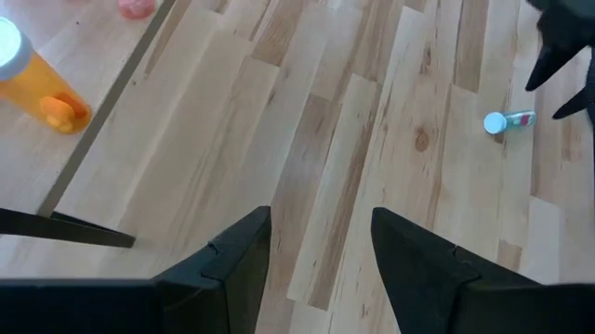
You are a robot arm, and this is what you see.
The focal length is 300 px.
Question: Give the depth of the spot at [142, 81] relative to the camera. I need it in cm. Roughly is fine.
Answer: 34 cm.

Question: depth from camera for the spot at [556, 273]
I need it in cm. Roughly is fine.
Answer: 36 cm.

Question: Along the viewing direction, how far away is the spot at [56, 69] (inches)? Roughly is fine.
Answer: 7 in.

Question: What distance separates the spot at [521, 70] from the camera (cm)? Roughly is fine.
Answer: 44 cm.

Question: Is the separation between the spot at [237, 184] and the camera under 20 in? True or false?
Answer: True.

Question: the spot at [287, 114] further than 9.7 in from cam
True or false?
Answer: True.

